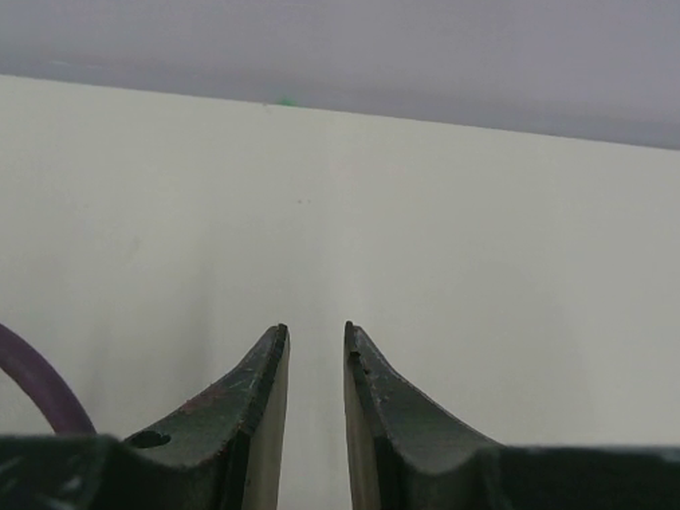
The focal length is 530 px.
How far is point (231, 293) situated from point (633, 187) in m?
0.292

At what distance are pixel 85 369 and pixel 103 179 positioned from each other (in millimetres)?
109

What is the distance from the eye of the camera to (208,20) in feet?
1.004

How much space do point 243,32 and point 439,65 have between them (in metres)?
0.125

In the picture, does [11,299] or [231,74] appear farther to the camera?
[231,74]

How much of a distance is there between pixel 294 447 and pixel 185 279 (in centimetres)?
10.3

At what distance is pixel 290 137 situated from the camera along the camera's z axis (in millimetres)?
334

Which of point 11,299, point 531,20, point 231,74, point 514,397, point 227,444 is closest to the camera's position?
point 227,444

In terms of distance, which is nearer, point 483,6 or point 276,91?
point 483,6

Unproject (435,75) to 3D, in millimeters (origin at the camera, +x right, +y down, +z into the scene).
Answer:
(63, -118, 349)

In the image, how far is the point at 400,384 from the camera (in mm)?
100

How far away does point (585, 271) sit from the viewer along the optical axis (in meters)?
0.333

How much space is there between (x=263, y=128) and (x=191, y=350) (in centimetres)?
15.0

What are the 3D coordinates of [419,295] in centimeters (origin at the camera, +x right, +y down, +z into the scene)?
(4.5, 2.3, 30.1)

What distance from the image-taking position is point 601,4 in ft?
0.991

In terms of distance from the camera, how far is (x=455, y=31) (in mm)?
317

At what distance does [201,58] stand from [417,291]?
19.8 centimetres

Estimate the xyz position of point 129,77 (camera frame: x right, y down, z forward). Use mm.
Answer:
(-136, -115, 337)

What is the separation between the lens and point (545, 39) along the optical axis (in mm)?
324

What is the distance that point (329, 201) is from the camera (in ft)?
1.043

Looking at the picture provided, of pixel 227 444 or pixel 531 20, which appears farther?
pixel 531 20

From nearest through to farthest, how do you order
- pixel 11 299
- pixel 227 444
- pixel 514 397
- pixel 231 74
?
pixel 227 444 < pixel 11 299 < pixel 514 397 < pixel 231 74

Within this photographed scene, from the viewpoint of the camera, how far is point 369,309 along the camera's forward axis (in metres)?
0.291
